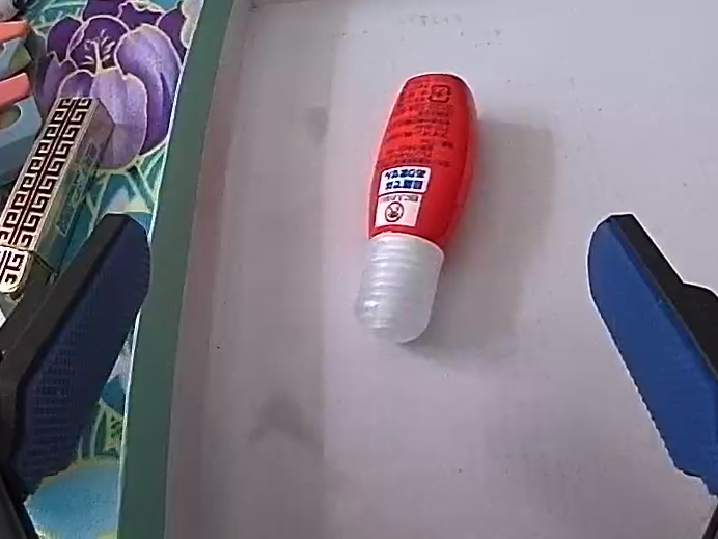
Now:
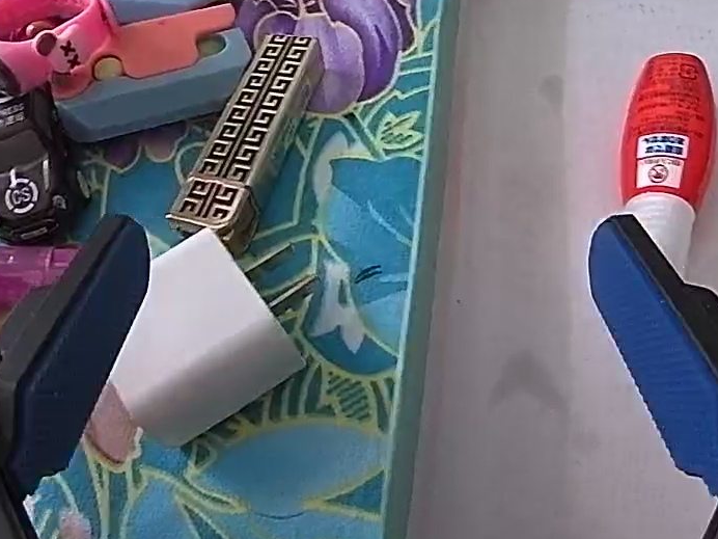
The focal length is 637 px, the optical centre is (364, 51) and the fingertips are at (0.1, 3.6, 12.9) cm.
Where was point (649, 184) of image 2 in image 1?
[385, 223]
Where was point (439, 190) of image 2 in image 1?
[180, 242]
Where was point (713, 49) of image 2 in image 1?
[497, 54]
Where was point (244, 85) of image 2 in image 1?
[34, 153]
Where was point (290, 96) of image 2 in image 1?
[71, 159]
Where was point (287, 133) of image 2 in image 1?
[74, 193]
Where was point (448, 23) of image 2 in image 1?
[197, 71]
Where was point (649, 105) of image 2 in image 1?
[395, 135]
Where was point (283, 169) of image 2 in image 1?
[74, 229]
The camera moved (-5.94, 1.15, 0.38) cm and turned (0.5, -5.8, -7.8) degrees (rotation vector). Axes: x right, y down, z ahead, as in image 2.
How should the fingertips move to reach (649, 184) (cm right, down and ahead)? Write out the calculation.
Same point in image 1: (385, 223)
Lens distortion: too large to triangulate
Depth ≈ 15.2 cm
Right of the camera ≈ 7.4 cm
Down from the camera ≈ 3.5 cm
Offset = (right, down, depth) − fingertips = (7.4, 3.5, 15.2) − (0.1, 3.6, 12.9) = (7.3, -0.1, 2.3) cm
Between the fingers? no
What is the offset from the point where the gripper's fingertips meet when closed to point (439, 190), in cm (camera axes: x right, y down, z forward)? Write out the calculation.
Same point in image 1: (180, 242)
Lens distortion: large, but it mostly cancels out here
Corrected for the turn = (180, 242) rotated by (-0.5, 5.8, 7.8) degrees = (224, 221)
Disparity in x = 224 − 439 = -215 px
Pixels from centre = 224 − 364 = -140 px
Depth = (focal length × move right − pixels from centre × move ahead) ÷ disparity = (637 × (-5.94) − (-140) × 0.38) ÷ (-215) = (-3783.78 − (-53.2)) ÷ (-215) = -3730.58 ÷ (-215) = 17.4 cm
Right of the camera = (x − centre x) × depth ÷ focal length = (439 − 364) × 17.4 ÷ 637 = 2.0 cm
Down from the camera = (y − centre y) × depth ÷ focal length = (190 − 51) × 17.4 ÷ 637 = 3.8 cm
Offset = (right, down, depth) − fingertips = (2.0, 3.8, 17.4) − (0.1, 3.6, 12.9) = (1.9, 0.2, 4.5) cm
Between the fingers? no
